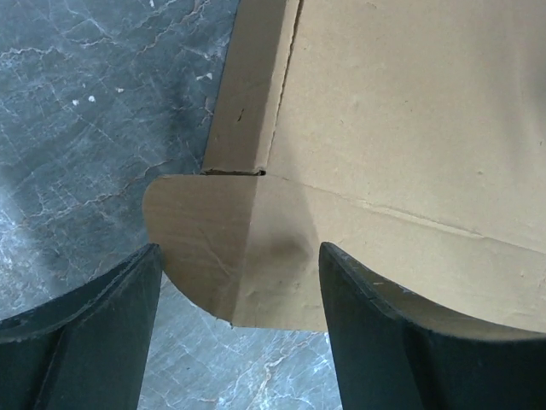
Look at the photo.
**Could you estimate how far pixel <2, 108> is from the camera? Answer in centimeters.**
14.6

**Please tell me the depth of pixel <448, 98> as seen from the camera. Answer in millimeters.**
199

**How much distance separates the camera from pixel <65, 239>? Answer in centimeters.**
16.3

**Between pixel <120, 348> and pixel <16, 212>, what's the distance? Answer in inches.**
3.8

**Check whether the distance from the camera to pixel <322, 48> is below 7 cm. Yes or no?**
no

